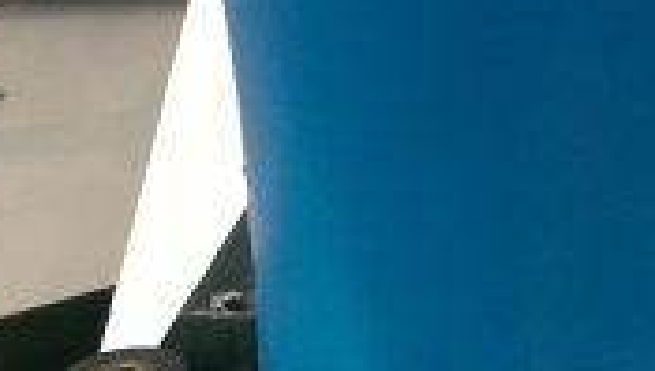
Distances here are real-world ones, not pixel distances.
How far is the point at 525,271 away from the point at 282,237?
0.019 meters

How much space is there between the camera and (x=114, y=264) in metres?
1.359

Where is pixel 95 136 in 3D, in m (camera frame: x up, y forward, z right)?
(0.095, 1.674, -0.447)

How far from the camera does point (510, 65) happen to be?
0.142ft

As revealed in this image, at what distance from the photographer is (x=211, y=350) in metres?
0.087

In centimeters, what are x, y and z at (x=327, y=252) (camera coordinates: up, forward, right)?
(-0.5, 5.6, 0.0)

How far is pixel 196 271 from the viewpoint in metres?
0.298

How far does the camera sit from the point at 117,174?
156.5cm

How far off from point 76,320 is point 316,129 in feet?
1.290

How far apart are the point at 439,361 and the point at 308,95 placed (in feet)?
0.065

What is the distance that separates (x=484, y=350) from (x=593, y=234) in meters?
0.011

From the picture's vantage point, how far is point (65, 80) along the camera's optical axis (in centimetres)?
187.2

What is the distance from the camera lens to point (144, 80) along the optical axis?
1846 millimetres

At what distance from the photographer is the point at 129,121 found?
5.631ft

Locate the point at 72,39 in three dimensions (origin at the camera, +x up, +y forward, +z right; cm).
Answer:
(34.8, 204.2, -59.7)

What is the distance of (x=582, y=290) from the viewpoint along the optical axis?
0.048 metres

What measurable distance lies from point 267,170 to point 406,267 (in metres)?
0.013
